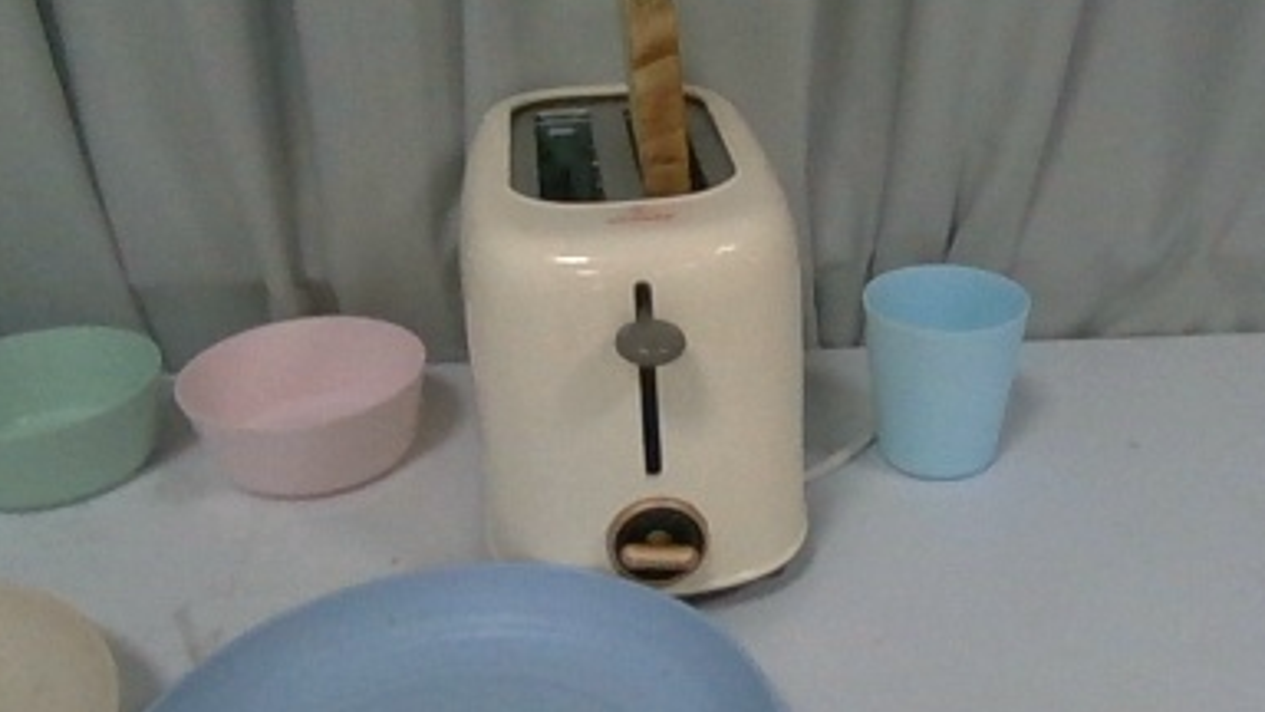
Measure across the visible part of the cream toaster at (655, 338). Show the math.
Physical span ≈ 12.8 cm
Endpoints: (470, 342), (803, 336)
Apparent span = √((803 - 470)² + (342 - 336)²) = 333 px
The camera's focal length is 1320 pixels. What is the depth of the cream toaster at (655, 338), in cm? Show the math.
Depth = focal length × physical span / apparent span = 1320 × 12.8 / 333 = 50.7 cm
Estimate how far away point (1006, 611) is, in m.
0.547
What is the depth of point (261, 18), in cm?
62.2
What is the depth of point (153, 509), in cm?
62.3
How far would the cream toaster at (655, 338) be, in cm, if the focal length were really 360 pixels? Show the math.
Depth = focal length × physical span / apparent span = 360 × 12.8 / 333 = 13.8 cm
